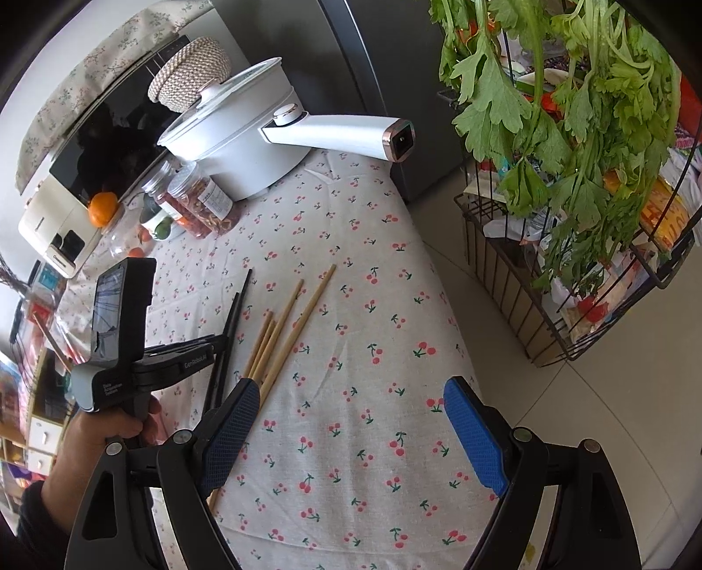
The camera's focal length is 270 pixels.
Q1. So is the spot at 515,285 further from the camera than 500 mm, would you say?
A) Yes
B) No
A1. B

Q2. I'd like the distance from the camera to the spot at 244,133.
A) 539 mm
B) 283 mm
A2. B

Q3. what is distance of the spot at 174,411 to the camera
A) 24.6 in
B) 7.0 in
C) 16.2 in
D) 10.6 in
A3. D

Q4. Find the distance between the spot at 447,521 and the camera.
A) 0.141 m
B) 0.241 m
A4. A

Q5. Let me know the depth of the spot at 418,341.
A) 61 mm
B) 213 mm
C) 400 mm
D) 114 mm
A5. B

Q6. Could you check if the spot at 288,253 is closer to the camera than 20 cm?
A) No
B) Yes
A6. A

